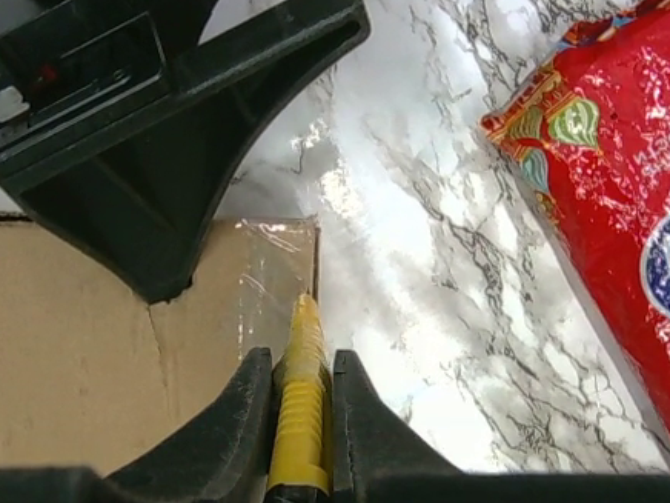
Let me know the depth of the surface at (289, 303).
It's 20.8 cm away.

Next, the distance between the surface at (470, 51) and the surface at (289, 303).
Best guess: 14.6 cm.

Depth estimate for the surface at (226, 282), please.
Maybe 20.7 cm.

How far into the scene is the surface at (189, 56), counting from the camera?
15.1 cm from the camera.

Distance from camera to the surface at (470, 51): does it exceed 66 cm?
Nope.

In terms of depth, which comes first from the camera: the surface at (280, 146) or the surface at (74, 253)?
The surface at (74, 253), by the look of it.

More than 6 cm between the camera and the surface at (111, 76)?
Yep.

